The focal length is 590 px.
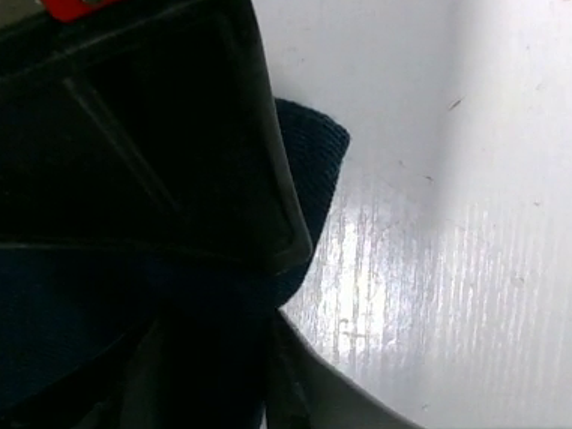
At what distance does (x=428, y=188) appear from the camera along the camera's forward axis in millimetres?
159

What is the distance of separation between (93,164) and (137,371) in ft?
0.12

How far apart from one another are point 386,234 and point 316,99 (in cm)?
4.0

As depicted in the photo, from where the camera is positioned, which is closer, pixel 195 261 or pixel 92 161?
pixel 92 161

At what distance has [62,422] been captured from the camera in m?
0.07

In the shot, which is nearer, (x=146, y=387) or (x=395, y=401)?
(x=146, y=387)

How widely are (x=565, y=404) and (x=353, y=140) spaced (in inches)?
3.81

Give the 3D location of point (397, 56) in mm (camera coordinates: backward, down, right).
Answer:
(-155, -40, 28)

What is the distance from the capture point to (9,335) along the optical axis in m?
0.14

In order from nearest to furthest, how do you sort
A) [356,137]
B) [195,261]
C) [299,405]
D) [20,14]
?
[20,14] < [299,405] < [195,261] < [356,137]

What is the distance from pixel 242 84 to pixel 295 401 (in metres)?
0.05

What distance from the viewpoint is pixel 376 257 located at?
0.16m

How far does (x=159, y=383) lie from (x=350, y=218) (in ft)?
0.22

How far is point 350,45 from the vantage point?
6.04 inches

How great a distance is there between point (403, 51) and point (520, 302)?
75 millimetres

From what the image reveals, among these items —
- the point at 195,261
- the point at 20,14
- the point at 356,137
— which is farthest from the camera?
the point at 356,137

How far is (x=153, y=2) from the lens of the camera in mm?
63

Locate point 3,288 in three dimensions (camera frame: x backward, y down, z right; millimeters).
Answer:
(-137, 18, -68)

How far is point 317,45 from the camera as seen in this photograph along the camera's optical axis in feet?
0.50

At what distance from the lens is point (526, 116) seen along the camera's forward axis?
161mm

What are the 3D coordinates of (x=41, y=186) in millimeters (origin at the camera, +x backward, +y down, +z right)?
(-98, -5, -42)

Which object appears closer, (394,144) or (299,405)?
(299,405)

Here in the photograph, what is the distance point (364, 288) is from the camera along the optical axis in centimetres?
15.9
